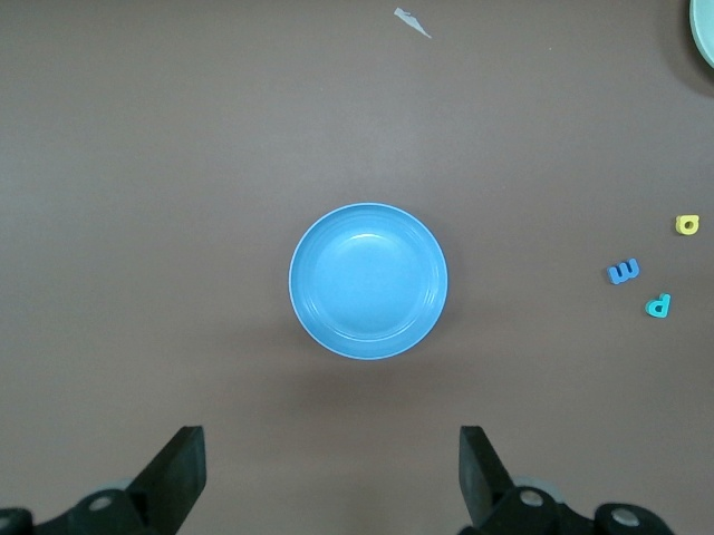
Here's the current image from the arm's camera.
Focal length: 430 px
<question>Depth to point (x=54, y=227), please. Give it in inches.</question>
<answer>Depth: 21.7 in.</answer>
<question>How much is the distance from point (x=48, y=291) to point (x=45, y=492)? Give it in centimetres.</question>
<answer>Roughly 28.3 cm in a straight line.</answer>
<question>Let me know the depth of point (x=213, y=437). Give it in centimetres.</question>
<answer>Depth: 58.5 cm.</answer>
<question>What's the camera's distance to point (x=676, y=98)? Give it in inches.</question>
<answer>21.0 in from the camera.</answer>
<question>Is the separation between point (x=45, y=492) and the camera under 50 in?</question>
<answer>yes</answer>
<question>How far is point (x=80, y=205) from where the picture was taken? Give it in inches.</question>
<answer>Close to 21.6 in.</answer>
